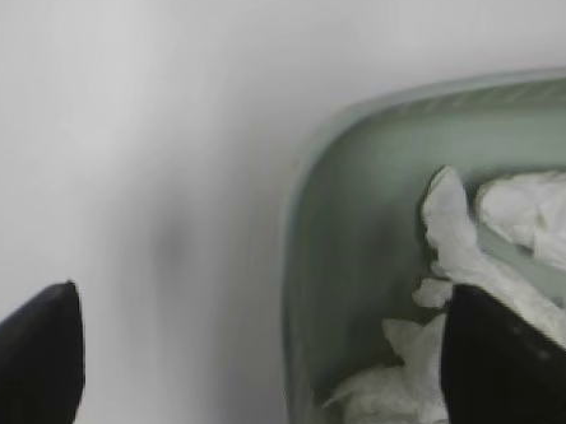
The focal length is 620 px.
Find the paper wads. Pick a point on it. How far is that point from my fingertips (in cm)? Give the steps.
Where the fingertips would meet: pixel (263, 336), depth ≈ 12.0 cm
Paper wads: pixel (562, 220), depth ≈ 23.0 cm
Ahead = object depth - fingertip depth = 23.0 - 12.0 = 11.0 cm
Right of the fingertips ≈ 11.1 cm
Down from the fingertips ≈ -1.3 cm
Total distance = √(ahead² + right² + down²) = √(11.0² + 11.1² + (-1.3)²) = 15.7 cm
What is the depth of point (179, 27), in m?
0.237
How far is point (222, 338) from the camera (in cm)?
25.0
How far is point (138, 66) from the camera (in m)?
0.239
